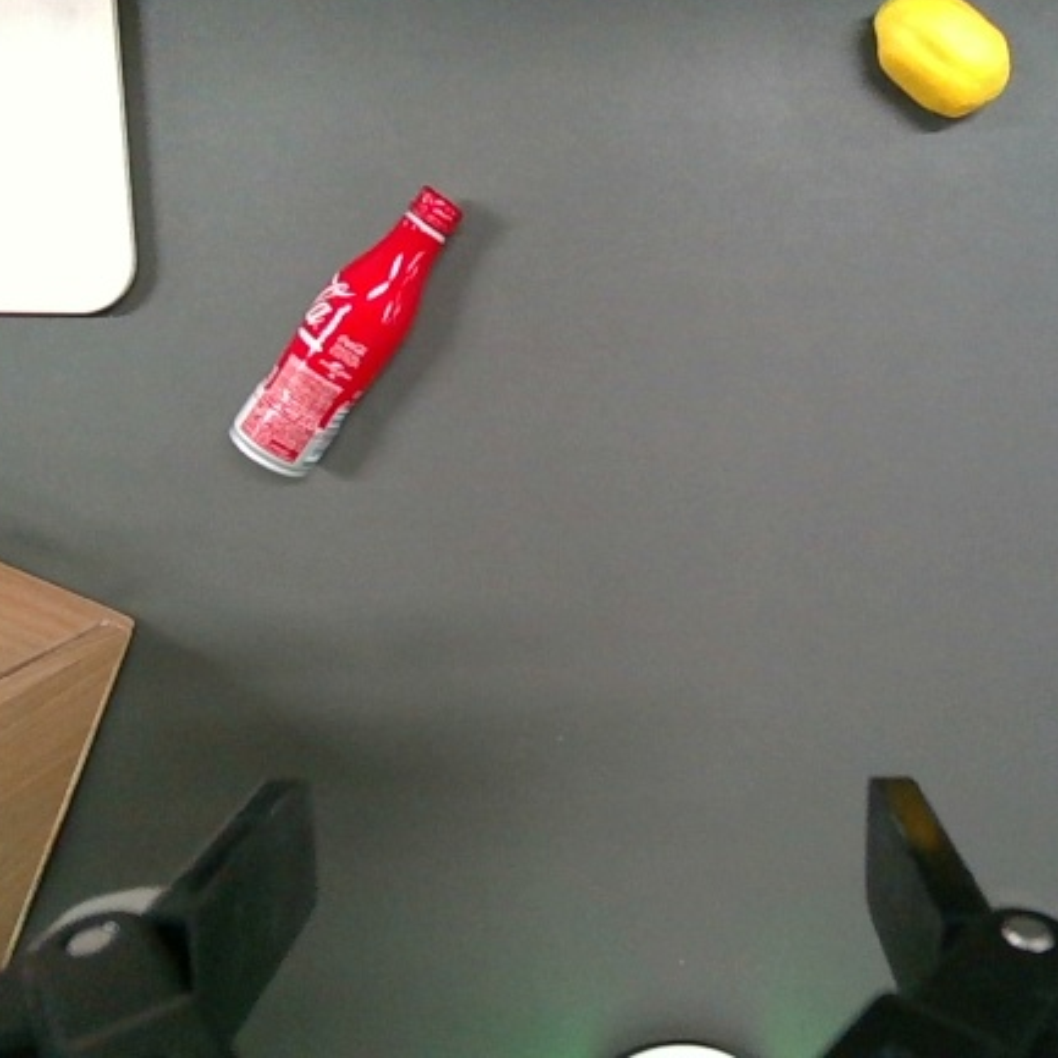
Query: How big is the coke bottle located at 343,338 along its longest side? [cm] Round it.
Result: 19 centimeters
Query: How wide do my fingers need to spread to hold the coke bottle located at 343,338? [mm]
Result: 51 millimeters
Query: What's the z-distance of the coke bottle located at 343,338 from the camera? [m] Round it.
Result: 0.53 meters
